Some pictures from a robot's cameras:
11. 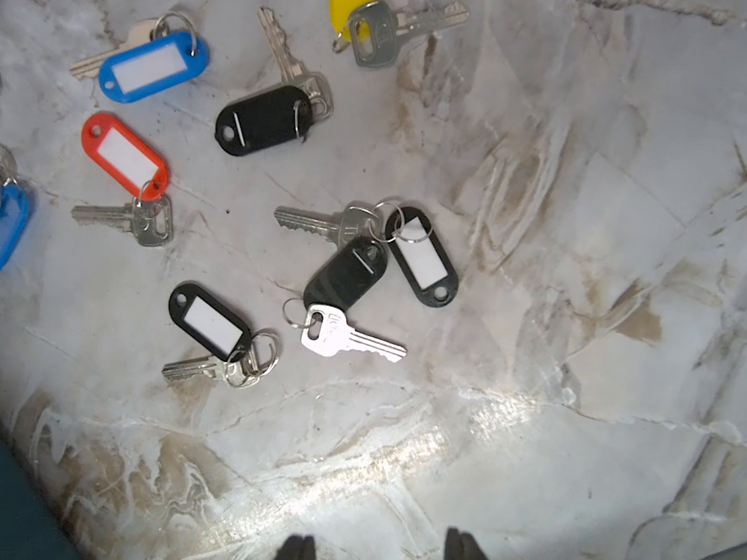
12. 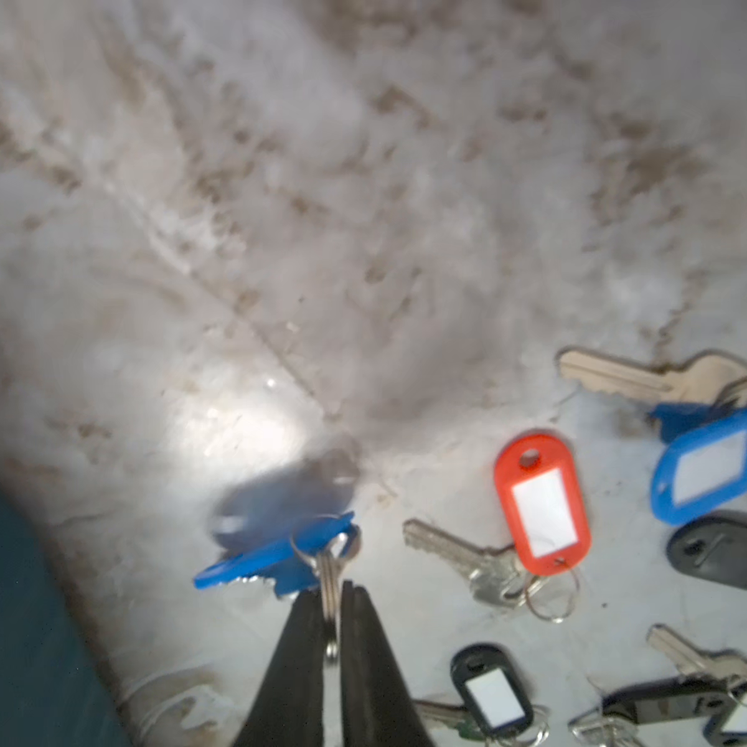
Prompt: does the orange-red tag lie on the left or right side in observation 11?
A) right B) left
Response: B

